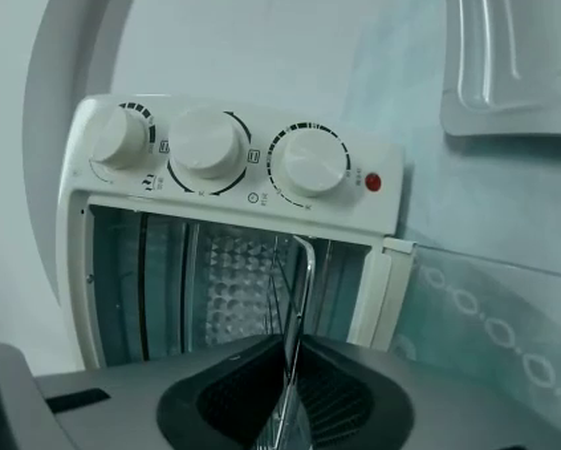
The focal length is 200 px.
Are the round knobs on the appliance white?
Yes, the round knobs are white.
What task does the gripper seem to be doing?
Handling a wire rack at the toaster oven
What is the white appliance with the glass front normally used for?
It is normally used for baking, toasting or heating food.
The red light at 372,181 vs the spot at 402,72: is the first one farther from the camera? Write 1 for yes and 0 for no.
0
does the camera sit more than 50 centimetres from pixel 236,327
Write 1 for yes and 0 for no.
0
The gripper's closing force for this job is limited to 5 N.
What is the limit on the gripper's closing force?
5 N
